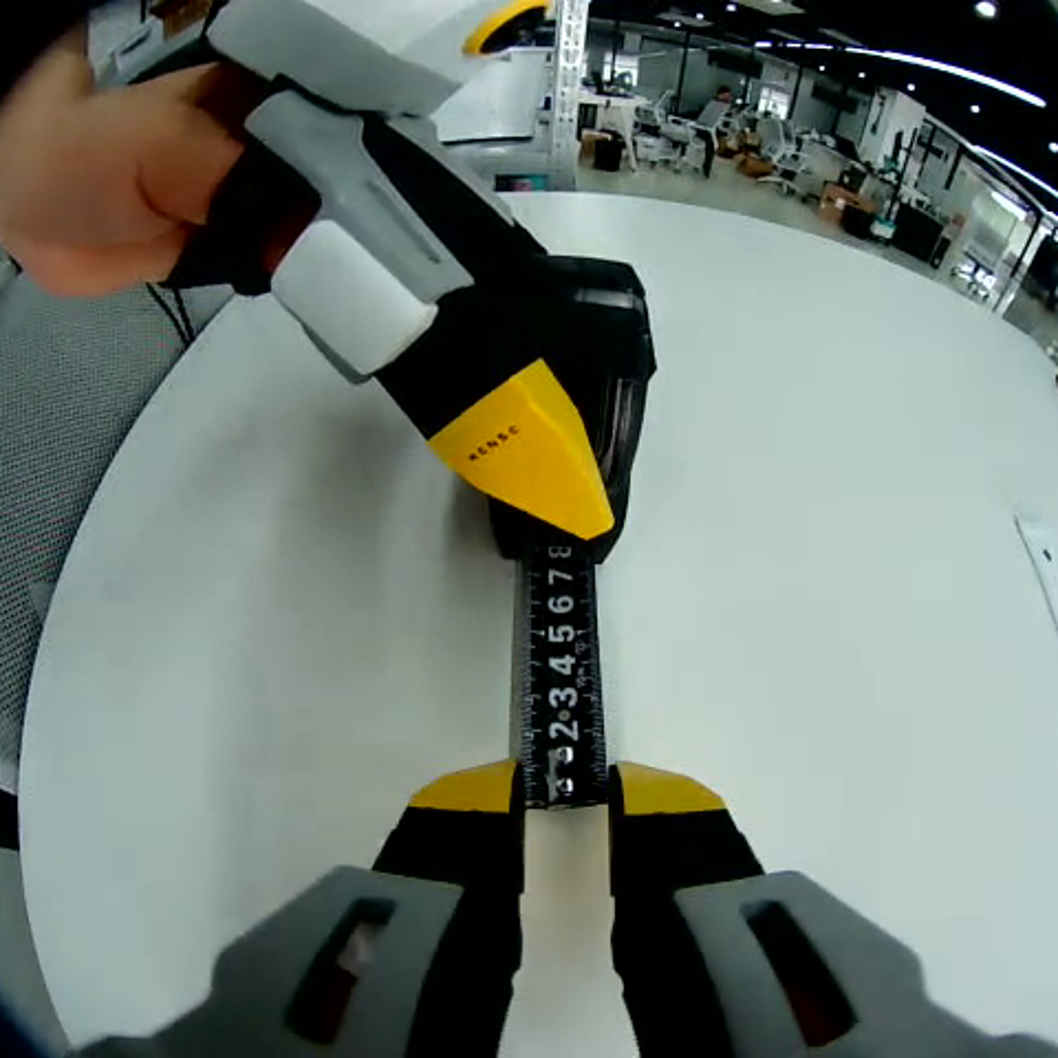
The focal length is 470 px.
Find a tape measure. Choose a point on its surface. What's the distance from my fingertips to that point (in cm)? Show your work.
Where the fingertips would meet: at (584, 758), depth ≈ 12.5 cm
Tape measure: at (558, 649), depth ≈ 12.7 cm
Forward = object depth − fingertip depth = 12.7 − 12.5 = 0.2 cm
Right of the fingertips ≈ -0.7 cm
Down from the fingertips ≈ -3.3 cm
Distance = √(forward² + right² + down²) = √(0.2² + (-0.7)² + (-3.3)²) = 3.4 cm
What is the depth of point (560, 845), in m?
0.115
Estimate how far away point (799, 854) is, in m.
0.113
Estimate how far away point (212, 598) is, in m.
0.145
